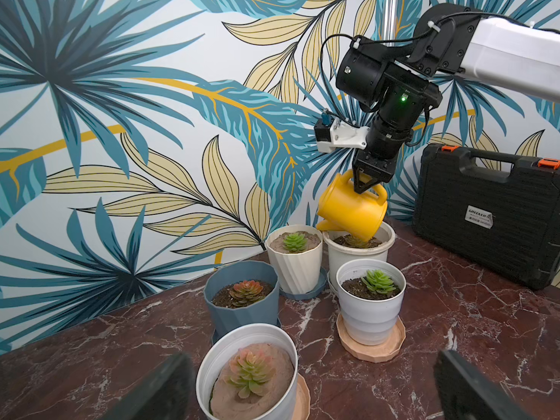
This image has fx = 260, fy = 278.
How far laterally do the gripper fingers have to travel to be aligned with the small pot at [370, 316]? right: 0.101 meters
I need to know whether the yellow watering can at [352, 211] is less than 0.3 meters from the hand's fingertips. (yes/no) no
how far do the fingers have to go forward to get to the small pot at [370, 316] 0.263 meters
